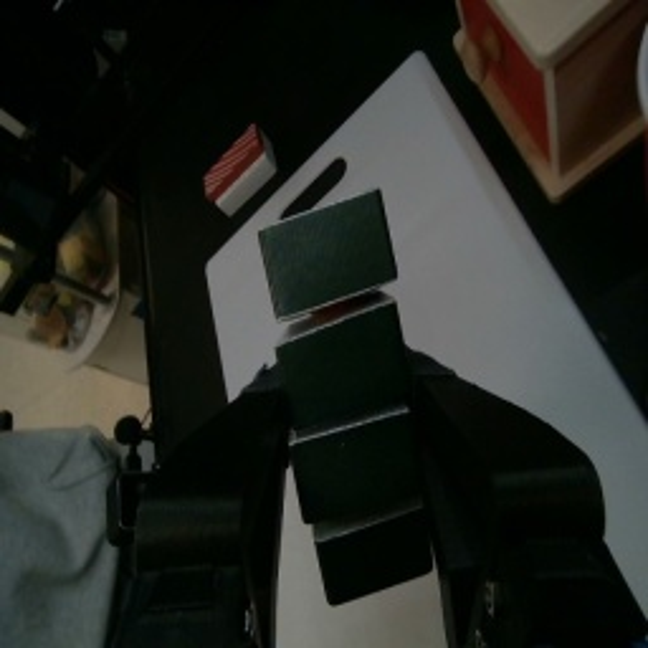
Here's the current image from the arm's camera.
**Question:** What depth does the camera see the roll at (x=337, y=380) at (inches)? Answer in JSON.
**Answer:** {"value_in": 4.1}

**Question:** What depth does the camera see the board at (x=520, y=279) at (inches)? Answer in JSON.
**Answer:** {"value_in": 10.5}

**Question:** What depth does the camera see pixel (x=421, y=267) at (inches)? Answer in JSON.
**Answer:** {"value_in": 12.1}

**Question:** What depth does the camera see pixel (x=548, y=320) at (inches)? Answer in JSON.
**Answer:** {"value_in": 9.9}

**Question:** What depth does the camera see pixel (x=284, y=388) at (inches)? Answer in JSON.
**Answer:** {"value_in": 4.1}

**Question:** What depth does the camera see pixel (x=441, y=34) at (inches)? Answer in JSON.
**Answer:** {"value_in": 13.8}

